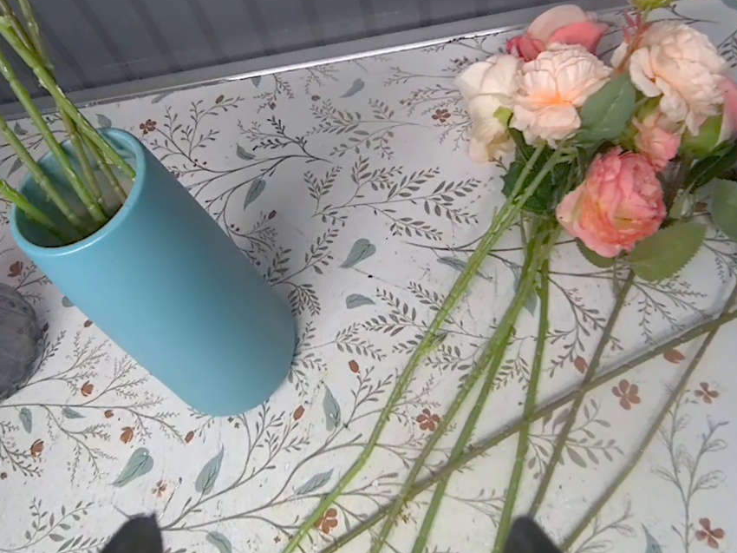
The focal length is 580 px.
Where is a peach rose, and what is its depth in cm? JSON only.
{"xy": [612, 210], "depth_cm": 38.1}
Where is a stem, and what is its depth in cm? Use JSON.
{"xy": [513, 202], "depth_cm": 42.5}
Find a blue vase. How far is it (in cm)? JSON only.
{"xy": [161, 279], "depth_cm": 29.3}
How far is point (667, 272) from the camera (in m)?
0.39
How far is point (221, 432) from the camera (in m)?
0.43
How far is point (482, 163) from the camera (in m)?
0.48
